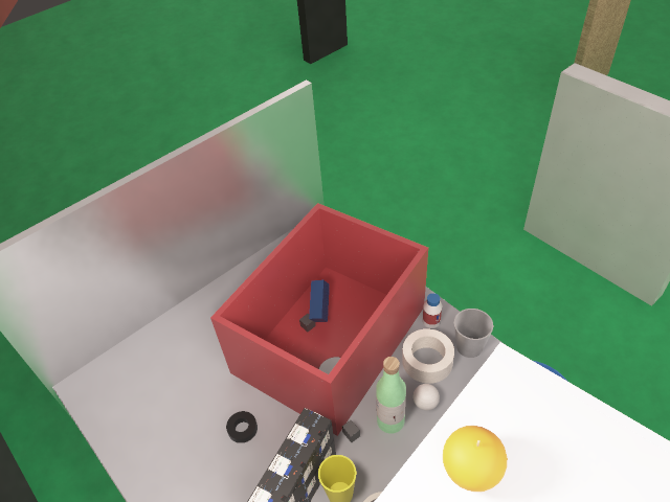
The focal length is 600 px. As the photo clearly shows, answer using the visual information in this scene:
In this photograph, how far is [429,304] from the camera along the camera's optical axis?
4.644 ft

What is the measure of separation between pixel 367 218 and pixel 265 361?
174.6 centimetres

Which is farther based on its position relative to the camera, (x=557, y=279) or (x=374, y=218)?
(x=374, y=218)

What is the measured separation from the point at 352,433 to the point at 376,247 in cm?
43.1

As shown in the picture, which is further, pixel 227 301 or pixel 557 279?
pixel 557 279

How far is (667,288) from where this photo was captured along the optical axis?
2528 millimetres

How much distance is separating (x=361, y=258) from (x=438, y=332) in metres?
0.26

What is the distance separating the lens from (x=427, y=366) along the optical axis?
1343 millimetres

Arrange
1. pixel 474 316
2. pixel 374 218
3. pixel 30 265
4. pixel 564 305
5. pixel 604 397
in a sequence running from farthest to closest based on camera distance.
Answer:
1. pixel 374 218
2. pixel 564 305
3. pixel 604 397
4. pixel 474 316
5. pixel 30 265

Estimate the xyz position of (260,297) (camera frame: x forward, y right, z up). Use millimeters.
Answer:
(1376, -171, -106)

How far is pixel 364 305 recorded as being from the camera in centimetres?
152.3

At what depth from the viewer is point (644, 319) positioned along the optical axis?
243.1 centimetres

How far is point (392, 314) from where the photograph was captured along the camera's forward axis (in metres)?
1.30

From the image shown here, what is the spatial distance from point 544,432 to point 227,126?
94.7 centimetres

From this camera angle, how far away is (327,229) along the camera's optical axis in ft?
4.92

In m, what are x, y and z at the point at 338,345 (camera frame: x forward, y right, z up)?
(1.448, 0.009, -0.227)

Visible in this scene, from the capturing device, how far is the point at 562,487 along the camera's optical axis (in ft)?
2.34
